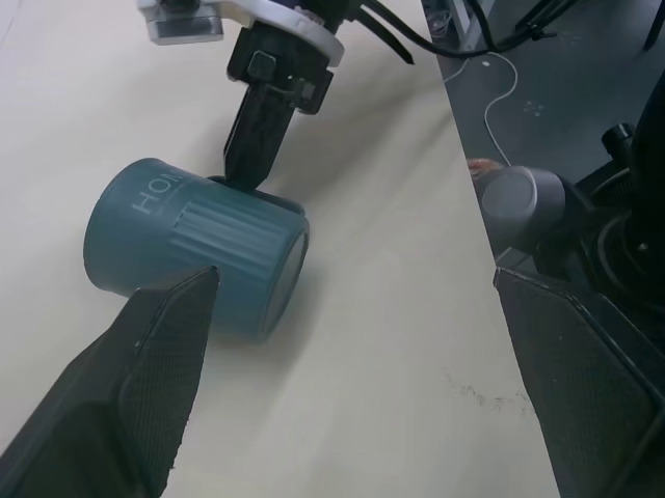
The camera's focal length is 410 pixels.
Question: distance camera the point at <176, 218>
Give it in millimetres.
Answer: I'd estimate 181 millimetres.

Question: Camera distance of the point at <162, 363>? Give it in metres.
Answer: Around 0.068 metres.

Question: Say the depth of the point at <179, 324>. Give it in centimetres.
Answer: Close to 7.5 centimetres.

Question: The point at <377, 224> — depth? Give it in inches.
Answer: It's 10.8 inches away.

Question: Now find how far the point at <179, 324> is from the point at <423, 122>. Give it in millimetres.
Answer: Estimated: 289 millimetres.

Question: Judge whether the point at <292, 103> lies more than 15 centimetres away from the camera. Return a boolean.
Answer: true

